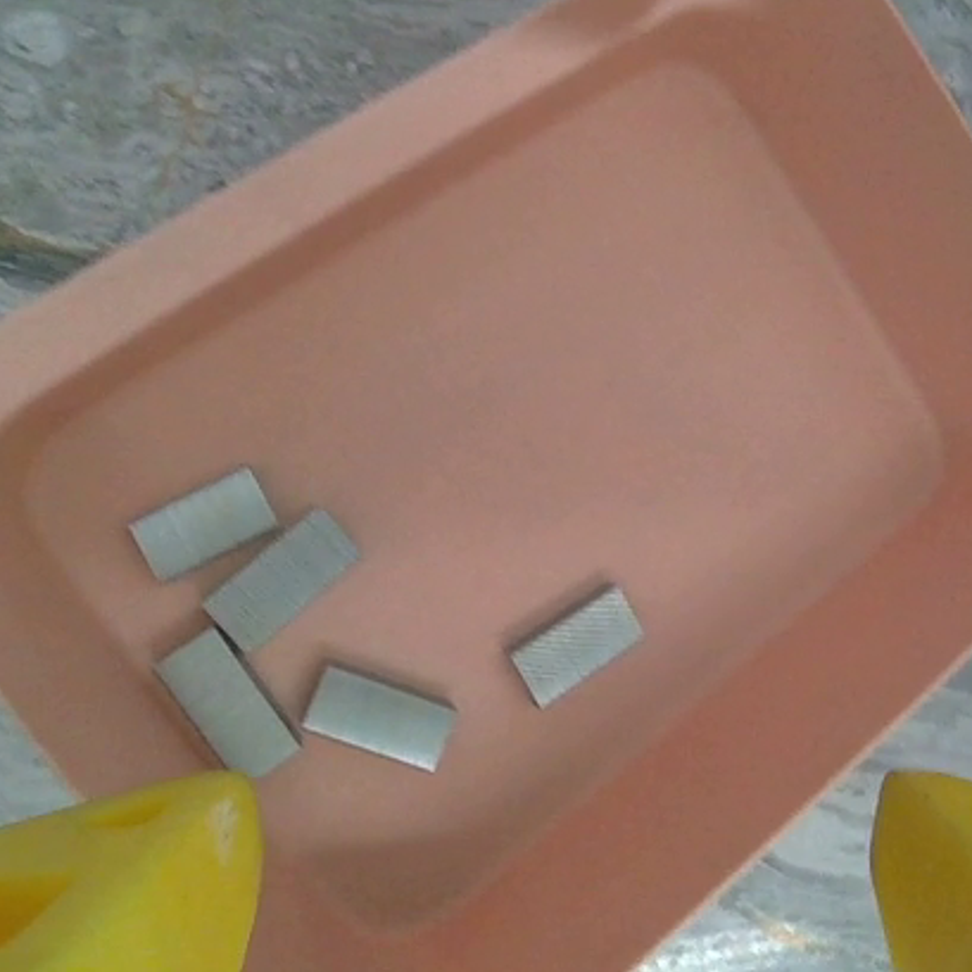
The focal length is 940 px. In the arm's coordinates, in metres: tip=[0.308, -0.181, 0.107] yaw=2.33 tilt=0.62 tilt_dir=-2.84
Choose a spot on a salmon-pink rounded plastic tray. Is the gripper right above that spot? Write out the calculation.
Salmon-pink rounded plastic tray: at (685, 379)
Where the gripper would land: (427, 703)
Gap right in the image ≈ 0.054 m
Gap up in the image ≈ 0.066 m
Image right, in the arm's axes = (cos(yaw), sin(yaw)) = (cos(2.33), sin(2.33)) = (-0.688, 0.725)
Image up, in the arm's axes = (-sin(yaw), cos(yaw)) = (-0.725, -0.688)
Move = gap right × image right + gap up × image up = 0.054 × (-0.688, 0.725) + 0.066 × (-0.725, -0.688) = (-0.085, -0.006) m
Goal = tip + move = (0.308, -0.181) + (-0.085, -0.006) = (0.223, -0.187) m
Length of the move = √((-0.085)² + (-0.006)²) = 0.085 m
Lined up (within 0.02 m)? 0.085 ≥ 0.02, so no
